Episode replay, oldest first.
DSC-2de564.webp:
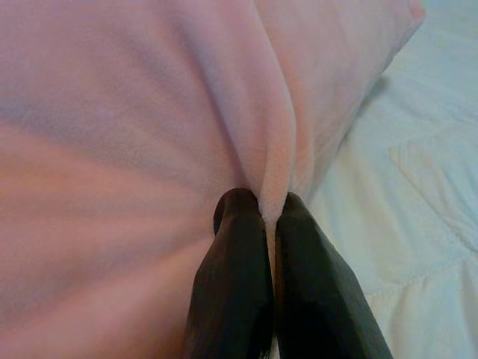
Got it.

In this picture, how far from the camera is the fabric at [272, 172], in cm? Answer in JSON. {"result_cm": 8.6}
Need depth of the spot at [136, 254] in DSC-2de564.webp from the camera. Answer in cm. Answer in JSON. {"result_cm": 8.8}
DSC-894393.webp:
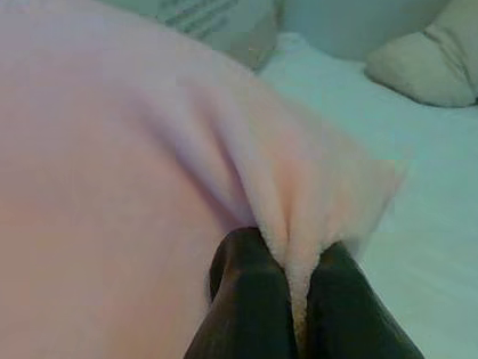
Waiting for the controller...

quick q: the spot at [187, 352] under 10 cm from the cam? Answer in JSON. {"result": true}
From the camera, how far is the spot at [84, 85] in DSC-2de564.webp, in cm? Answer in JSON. {"result_cm": 8.3}
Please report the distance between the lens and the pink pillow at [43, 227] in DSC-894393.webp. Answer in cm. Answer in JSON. {"result_cm": 10.1}
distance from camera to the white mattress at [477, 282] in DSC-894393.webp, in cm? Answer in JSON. {"result_cm": 45.9}
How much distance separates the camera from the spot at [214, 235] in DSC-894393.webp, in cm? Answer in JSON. {"result_cm": 10.1}
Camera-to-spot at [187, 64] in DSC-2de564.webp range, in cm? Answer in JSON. {"result_cm": 9.1}
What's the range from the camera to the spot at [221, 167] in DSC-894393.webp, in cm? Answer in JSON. {"result_cm": 10.2}
